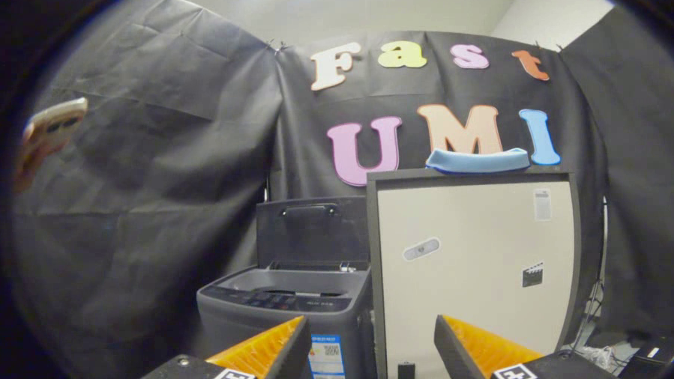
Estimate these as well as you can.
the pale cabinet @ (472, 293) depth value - 30.2 centimetres
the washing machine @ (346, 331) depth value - 34.5 centimetres
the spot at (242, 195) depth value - 85.2 centimetres
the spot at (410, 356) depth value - 29.9 centimetres
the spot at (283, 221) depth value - 69.6 centimetres
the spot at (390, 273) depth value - 33.5 centimetres
